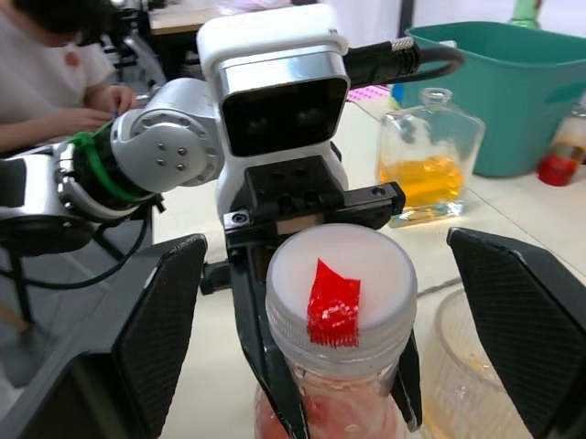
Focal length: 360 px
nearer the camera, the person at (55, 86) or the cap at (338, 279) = cap
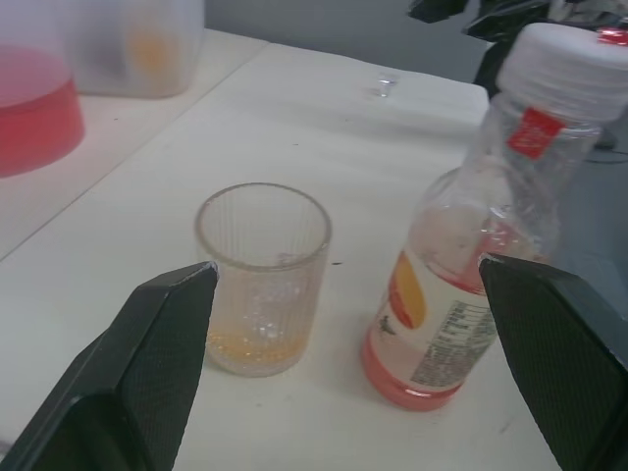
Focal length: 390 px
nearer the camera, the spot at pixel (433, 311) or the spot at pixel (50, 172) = spot at pixel (433, 311)
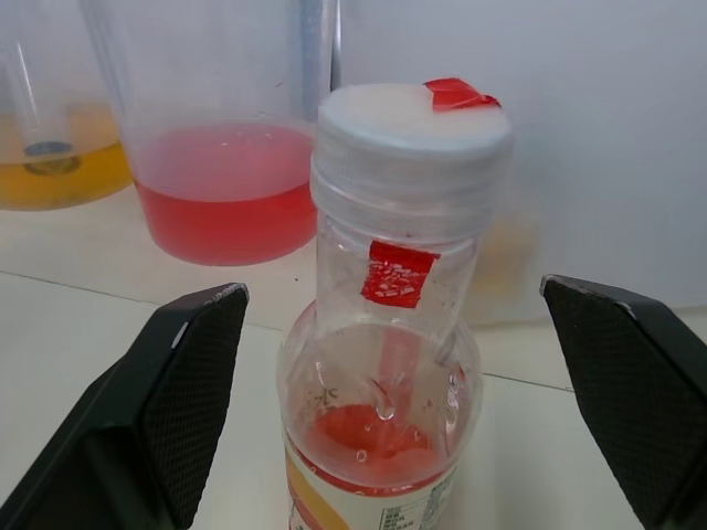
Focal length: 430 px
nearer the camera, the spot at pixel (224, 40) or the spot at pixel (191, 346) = spot at pixel (191, 346)
